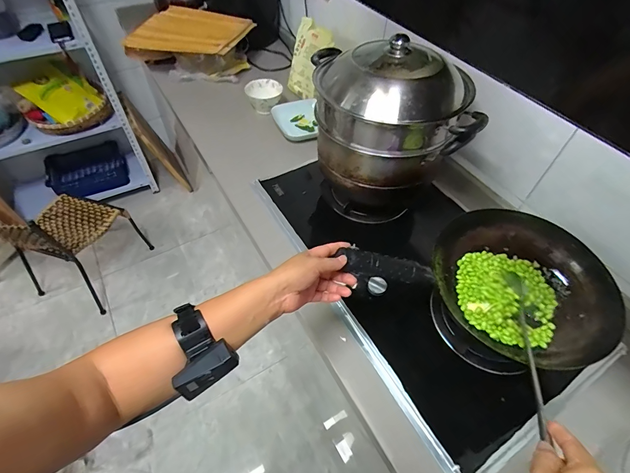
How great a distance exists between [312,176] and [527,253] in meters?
0.598

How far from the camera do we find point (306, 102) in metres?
1.152

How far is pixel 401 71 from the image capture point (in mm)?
635

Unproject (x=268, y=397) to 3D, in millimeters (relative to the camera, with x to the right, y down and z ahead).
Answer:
(-180, 627, 1317)

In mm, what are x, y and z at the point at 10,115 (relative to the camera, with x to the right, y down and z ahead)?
(-1209, -482, 1342)

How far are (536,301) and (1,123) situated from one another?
191.8 centimetres

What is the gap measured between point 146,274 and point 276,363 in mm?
759

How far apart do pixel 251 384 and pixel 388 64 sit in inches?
48.00

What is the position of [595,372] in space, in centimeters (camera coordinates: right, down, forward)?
(53.2, 25.8, 64.2)

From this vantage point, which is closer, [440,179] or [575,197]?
[575,197]

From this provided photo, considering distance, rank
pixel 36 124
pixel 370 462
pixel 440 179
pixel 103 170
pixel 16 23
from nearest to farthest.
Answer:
pixel 440 179, pixel 370 462, pixel 16 23, pixel 36 124, pixel 103 170

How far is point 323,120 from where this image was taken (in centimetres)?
73.3

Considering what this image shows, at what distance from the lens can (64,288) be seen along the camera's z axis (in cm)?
157.2

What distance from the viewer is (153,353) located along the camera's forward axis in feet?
1.256

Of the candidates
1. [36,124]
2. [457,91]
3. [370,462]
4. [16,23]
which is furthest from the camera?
[36,124]

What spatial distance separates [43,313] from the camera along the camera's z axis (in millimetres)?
1437

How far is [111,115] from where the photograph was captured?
62.92 inches

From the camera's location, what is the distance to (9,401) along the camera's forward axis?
0.257 meters

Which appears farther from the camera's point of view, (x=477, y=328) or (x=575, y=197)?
(x=575, y=197)

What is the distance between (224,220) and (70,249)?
0.673 m

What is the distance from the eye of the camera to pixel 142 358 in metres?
0.379

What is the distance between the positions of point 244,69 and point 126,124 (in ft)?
2.400

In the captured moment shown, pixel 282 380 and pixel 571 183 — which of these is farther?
pixel 282 380
